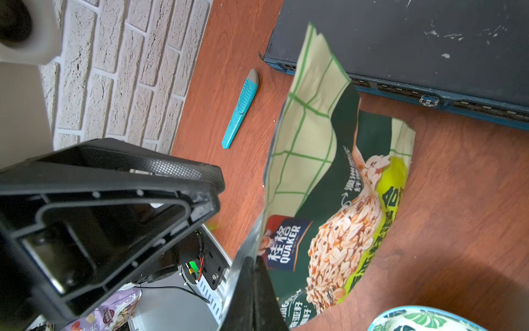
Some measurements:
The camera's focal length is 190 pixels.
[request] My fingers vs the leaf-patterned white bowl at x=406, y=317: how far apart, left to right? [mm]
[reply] right by 155 mm
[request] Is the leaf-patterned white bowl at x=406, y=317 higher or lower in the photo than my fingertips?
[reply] lower
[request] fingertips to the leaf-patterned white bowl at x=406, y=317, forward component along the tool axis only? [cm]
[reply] 4.3 cm
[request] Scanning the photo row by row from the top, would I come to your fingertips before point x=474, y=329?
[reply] yes
